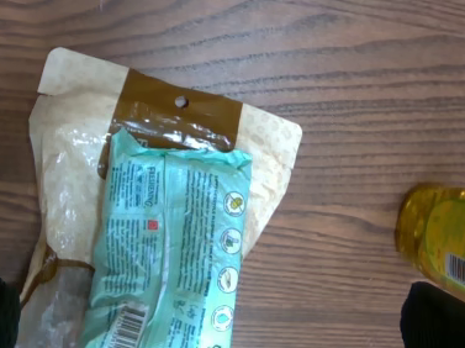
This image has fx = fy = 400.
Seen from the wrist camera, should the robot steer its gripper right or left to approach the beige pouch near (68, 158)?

left

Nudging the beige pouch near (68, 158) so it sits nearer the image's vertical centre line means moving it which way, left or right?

right

